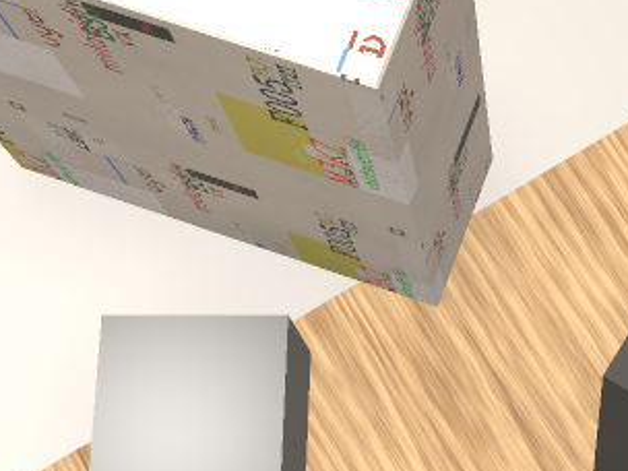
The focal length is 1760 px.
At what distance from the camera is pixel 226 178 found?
562 millimetres

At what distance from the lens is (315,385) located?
623mm

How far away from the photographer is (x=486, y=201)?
634 millimetres

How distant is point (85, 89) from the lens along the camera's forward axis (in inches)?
20.61

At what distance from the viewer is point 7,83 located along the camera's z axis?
1.808 ft
